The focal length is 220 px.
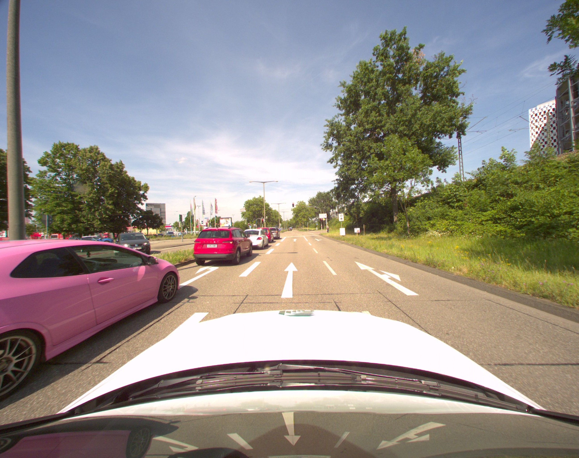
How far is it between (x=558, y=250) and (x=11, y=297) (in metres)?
12.2

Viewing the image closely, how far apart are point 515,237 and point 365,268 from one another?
8622mm

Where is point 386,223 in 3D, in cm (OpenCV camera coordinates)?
(1283, -58, 2995)

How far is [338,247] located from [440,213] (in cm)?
986

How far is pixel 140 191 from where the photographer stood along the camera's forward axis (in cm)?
6142

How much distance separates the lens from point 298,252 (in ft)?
44.2

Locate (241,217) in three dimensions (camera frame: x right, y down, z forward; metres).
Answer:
(-18.87, -3.84, 78.96)

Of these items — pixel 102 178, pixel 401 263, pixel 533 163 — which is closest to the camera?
pixel 401 263

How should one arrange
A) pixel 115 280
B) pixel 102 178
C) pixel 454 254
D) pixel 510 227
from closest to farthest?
pixel 115 280 < pixel 454 254 < pixel 510 227 < pixel 102 178

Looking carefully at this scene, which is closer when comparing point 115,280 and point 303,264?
point 115,280

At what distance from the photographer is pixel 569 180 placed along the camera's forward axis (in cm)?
1068

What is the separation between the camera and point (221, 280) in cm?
637

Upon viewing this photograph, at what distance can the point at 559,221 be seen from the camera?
28.6 ft

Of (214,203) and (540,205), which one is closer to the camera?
(540,205)

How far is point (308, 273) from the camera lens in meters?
7.24

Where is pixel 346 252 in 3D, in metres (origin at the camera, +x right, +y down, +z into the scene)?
(3.14, 1.45, 12.77)

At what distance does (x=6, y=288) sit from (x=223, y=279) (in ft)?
14.9

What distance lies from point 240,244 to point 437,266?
294 inches

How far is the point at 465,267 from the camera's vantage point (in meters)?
6.11

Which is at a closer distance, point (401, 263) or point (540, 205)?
point (401, 263)

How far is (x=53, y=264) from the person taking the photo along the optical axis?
8.87 ft

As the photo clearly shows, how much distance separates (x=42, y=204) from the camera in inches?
1787

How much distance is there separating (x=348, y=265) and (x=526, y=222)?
9.50 m
